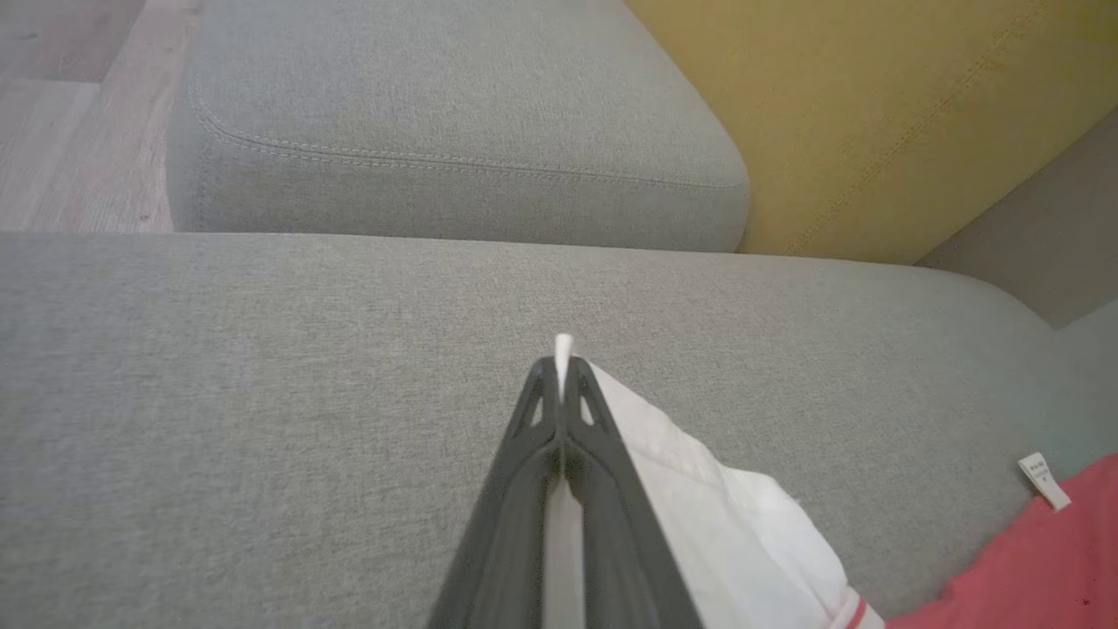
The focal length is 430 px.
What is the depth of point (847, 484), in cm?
19.8
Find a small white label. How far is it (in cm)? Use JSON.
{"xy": [1034, 466], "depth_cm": 24.7}
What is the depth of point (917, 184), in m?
0.438
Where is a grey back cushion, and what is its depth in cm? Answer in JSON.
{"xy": [432, 119], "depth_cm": 32.3}
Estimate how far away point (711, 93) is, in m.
0.581
